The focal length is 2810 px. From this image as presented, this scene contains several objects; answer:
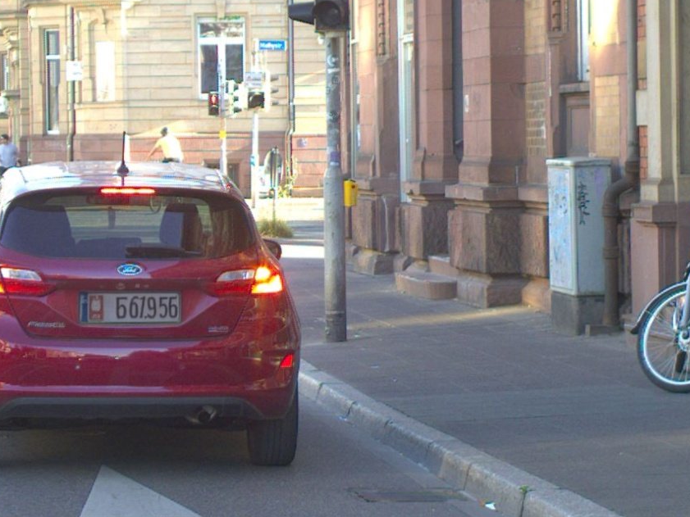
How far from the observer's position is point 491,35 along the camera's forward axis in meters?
24.4

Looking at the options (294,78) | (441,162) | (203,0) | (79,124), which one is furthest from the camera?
(79,124)

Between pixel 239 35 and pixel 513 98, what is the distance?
159 ft

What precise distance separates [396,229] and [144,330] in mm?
15989

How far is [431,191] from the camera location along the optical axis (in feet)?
95.1

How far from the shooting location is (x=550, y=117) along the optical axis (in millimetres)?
23609

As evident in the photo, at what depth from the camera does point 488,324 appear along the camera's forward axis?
22.1m

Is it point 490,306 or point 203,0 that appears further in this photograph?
point 203,0

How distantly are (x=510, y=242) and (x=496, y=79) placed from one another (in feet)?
5.20

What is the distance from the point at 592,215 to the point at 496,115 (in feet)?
13.2

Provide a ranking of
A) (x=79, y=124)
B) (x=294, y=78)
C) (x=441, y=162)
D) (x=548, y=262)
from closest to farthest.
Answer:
(x=548, y=262) < (x=441, y=162) < (x=294, y=78) < (x=79, y=124)

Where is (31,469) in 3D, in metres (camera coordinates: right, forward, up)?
(-1.50, 13.40, -1.00)

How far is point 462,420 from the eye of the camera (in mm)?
15061

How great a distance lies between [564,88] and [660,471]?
1055 cm

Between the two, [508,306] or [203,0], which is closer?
[508,306]

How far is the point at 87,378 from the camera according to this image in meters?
12.9

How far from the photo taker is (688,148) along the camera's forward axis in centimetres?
1925

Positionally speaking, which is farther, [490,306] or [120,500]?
[490,306]

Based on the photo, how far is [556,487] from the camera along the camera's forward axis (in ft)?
39.7

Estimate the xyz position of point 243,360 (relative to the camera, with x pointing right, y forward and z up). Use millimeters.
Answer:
(-471, 13041, -468)

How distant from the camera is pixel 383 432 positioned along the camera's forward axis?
15.5 m

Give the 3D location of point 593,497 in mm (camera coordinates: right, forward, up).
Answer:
(1021, 11621, -979)

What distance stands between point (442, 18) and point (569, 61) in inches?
160
